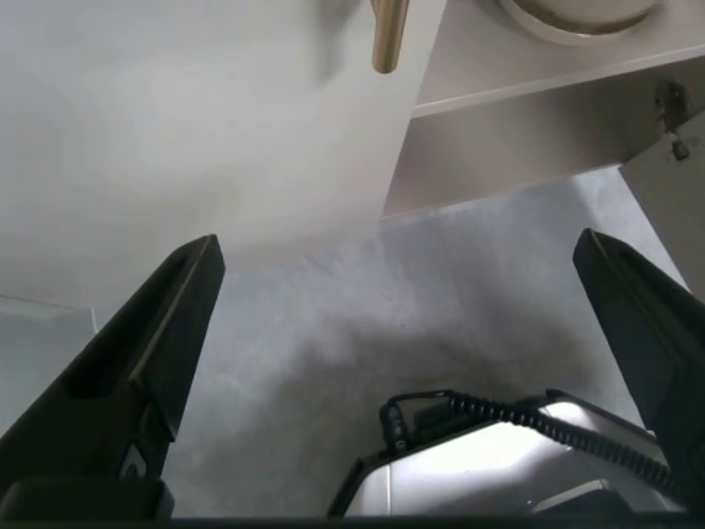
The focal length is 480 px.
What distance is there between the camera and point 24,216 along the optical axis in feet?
1.102

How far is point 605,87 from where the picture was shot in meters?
0.720

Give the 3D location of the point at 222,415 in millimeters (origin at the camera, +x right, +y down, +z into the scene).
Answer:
(-195, 226, 722)

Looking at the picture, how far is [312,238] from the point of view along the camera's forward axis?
63.9cm

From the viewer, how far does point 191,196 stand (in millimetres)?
384

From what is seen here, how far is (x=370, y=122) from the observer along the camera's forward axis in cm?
33.9

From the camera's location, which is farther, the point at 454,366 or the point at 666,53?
the point at 454,366

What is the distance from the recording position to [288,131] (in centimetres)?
32.0

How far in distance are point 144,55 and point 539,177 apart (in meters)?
0.620

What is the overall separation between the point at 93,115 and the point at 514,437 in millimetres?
472

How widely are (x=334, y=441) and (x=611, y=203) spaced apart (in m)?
0.621

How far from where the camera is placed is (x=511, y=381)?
0.758m

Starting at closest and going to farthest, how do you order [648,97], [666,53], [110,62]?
1. [110,62]
2. [666,53]
3. [648,97]

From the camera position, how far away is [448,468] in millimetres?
506

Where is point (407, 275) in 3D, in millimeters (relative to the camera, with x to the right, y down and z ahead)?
(90, 18, 779)

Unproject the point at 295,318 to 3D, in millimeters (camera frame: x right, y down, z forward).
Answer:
(-88, 84, 753)

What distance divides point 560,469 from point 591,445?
0.144ft

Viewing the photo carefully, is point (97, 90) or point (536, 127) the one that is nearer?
point (97, 90)

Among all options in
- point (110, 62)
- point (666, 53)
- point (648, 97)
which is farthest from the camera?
point (648, 97)

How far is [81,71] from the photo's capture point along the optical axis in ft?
0.705

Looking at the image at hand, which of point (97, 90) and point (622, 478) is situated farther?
point (622, 478)

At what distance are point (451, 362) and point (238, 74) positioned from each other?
2.003ft

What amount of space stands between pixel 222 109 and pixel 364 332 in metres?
0.530
